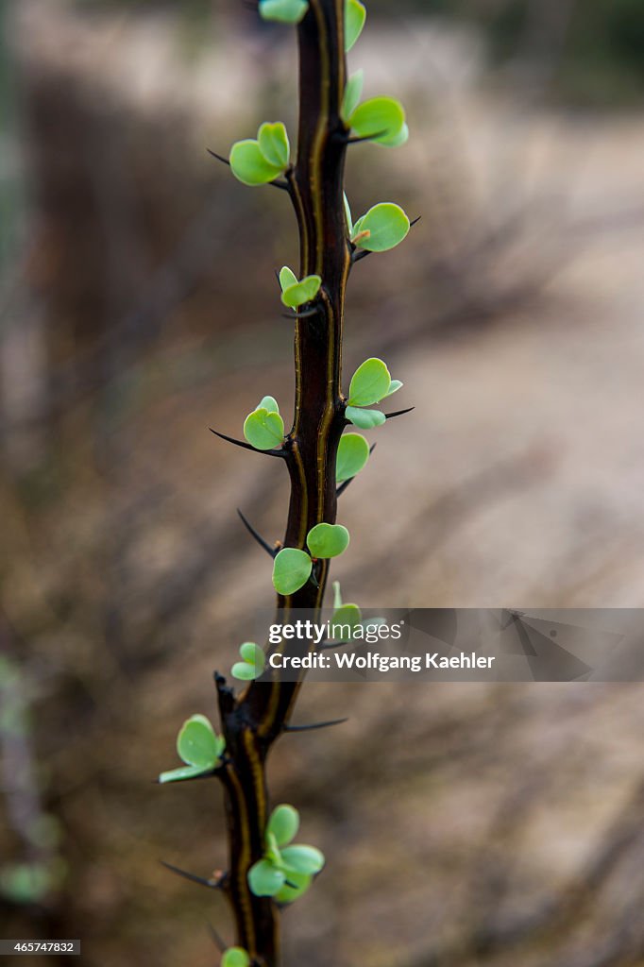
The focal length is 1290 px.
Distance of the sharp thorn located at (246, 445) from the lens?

266 mm.

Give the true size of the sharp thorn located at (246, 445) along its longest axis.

17 mm.

